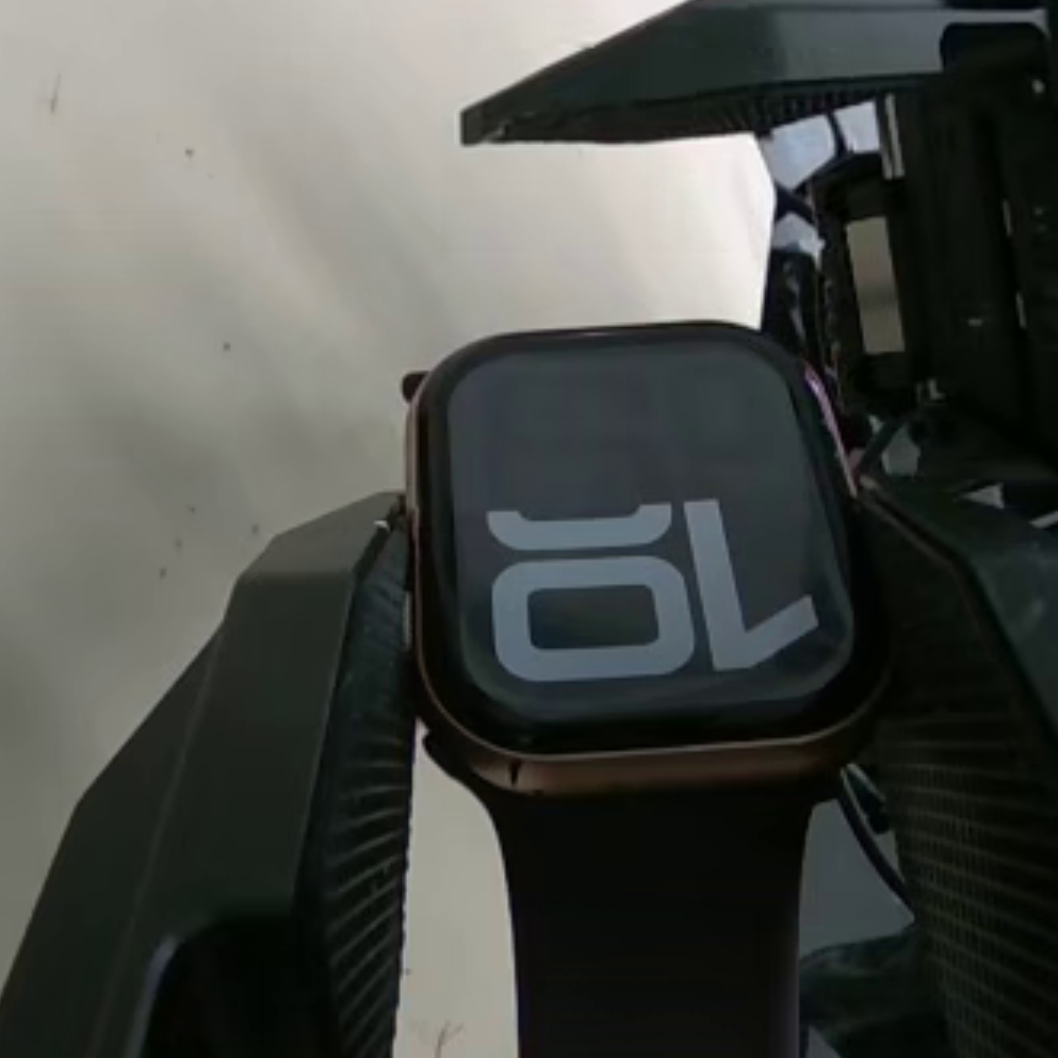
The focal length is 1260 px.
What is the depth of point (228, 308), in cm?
20.3
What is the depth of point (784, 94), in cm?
12.7
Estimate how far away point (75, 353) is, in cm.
16.9
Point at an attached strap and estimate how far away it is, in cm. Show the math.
Position in the image: (656, 986)
Edge pixels: (516, 981), (797, 981)
Apparent size = 797 - 516 = 281 px
Real size ≈ 2.0 cm
Depth = focal length * real size / apparent size = 1260 * 2.0 / 281 = 9.0 cm
